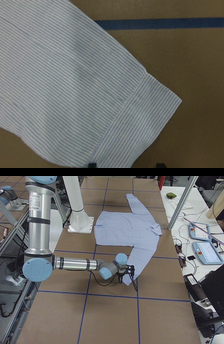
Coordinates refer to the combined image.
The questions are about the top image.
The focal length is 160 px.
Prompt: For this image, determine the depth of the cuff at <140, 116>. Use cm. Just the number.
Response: 15.7

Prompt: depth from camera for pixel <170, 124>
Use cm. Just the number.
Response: 15.7

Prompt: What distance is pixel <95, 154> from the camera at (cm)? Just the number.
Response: 15.6

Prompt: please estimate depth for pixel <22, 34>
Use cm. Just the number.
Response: 16.6

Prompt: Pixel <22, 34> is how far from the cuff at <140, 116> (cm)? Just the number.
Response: 14.5

